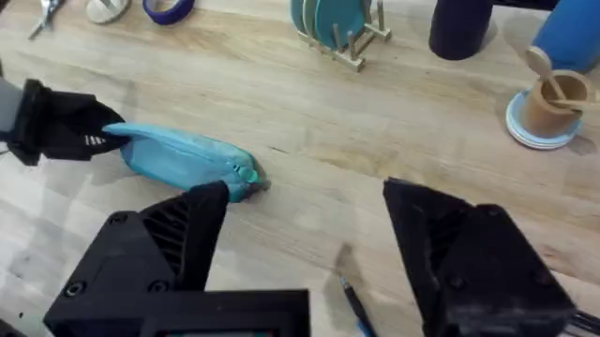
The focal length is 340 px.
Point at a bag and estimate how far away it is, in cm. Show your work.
Pixel: (173, 155)
Edges: (126, 145), (268, 182)
Size in the image = sqrt((268 - 126)**2 + (182 - 145)**2) = 147 px
Actual size ~ 21.8 cm
Depth = focal length * actual size / size in the image = 340 * 21.8 / 147 = 50.4 cm
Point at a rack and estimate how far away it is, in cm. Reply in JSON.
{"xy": [347, 52], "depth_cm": 52.6}
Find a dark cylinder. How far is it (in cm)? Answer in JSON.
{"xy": [461, 15], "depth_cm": 43.0}
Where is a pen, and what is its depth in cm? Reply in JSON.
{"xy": [359, 310], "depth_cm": 40.2}
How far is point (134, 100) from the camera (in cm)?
61.1
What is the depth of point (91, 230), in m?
0.54
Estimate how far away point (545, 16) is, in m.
0.49
